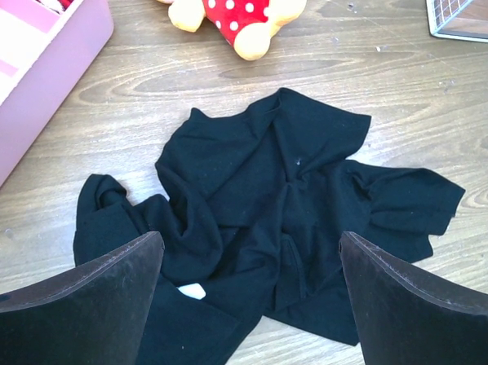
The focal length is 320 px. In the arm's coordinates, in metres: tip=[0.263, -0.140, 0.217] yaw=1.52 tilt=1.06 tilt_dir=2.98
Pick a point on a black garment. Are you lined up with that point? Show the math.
Black garment: at (265, 191)
Going straight down, the gripper lands at: (225, 247)
Offset right in the picture ~ 0.043 m
Offset up in the picture ~ 0.060 m
Picture right, in the arm's axes = (cos(yaw), sin(yaw)) = (cos(1.52), sin(1.52)) = (0.051, 0.999)
Picture up, in the arm's axes = (-sin(yaw), cos(yaw)) = (-0.999, 0.051)
Move = offset right * picture right + offset up * picture up = 0.043 * (0.051, 0.999) + 0.060 * (-0.999, 0.051) = (-0.058, 0.046) m
New position = tip + move = (0.263, -0.140) + (-0.058, 0.046) = (0.205, -0.094) m
Length of the move = sqrt((-0.058)**2 + 0.046**2) = 0.074 m
Lined up (within 0.02 m)? 0.074 >= 0.02, so no
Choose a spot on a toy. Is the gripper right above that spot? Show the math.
Toy: at (247, 24)
Going straight down, the gripper lands at: (225, 247)
Offset right in the picture ~ 0.016 m
Offset up in the picture ~ 0.228 m
Picture right, in the arm's axes = (cos(yaw), sin(yaw)) = (cos(1.52), sin(1.52)) = (0.051, 0.999)
Picture up, in the arm's axes = (-sin(yaw), cos(yaw)) = (-0.999, 0.051)
Move = offset right * picture right + offset up * picture up = 0.016 * (0.051, 0.999) + 0.228 * (-0.999, 0.051) = (-0.227, 0.028) m
New position = tip + move = (0.263, -0.140) + (-0.227, 0.028) = (0.036, -0.112) m
Length of the move = sqrt((-0.227)**2 + 0.028**2) = 0.229 m
Lined up (within 0.02 m)? 0.229 >= 0.02, so no
